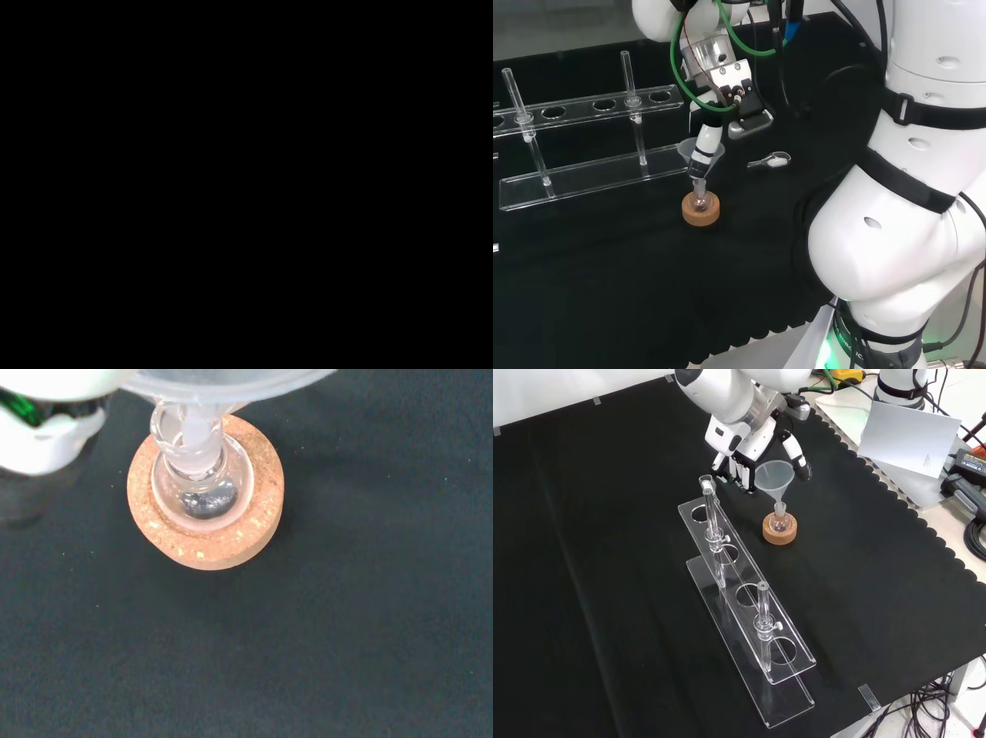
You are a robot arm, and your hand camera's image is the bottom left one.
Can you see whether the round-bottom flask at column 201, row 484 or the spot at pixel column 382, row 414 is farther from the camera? the spot at pixel column 382, row 414
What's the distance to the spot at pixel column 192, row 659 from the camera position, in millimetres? about 242 mm
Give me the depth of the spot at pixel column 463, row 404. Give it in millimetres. about 266 mm
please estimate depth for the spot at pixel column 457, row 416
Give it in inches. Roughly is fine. about 10 in
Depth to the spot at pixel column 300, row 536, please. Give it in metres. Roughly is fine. about 0.25 m
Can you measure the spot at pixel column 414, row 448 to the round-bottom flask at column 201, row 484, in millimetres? about 124 mm
